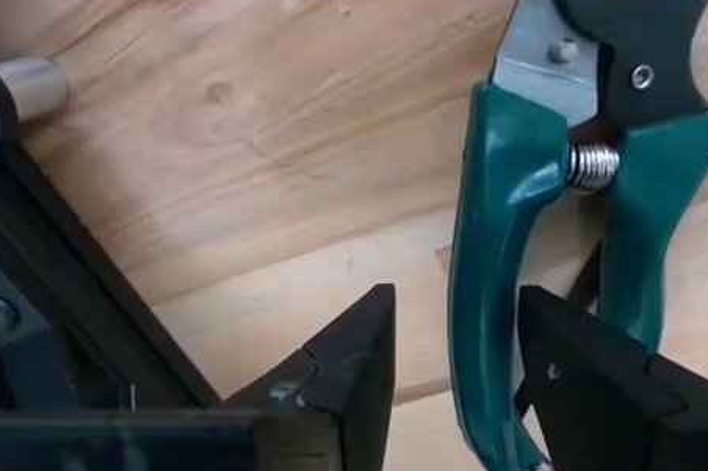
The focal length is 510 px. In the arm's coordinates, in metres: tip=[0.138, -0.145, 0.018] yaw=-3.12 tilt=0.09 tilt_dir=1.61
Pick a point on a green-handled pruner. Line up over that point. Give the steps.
Green-handled pruner: at (597, 41)
Going straight down, the gripper lands at: (452, 290)
Offset right in the picture ≈ 0.029 m
Offset up in the picture ≈ 0.052 m
Picture right, in the arm's axes = (cos(yaw), sin(yaw)) = (cos(-3.12), sin(-3.12)) = (-1.000, -0.022)
Picture up, in the arm's axes = (-sin(yaw), cos(yaw)) = (0.022, -1.000)
Move = offset right × picture right + offset up × picture up = 0.029 × (-1.000, -0.022) + 0.052 × (0.022, -1.000) = (-0.028, -0.053) m
New position = tip + move = (0.138, -0.145) + (-0.028, -0.053) = (0.110, -0.198) m
Distance to move = √((-0.028)² + (-0.053)²) = 0.060 m
Lined up already (within 0.02 m)? 0.060 ≥ 0.02, so no
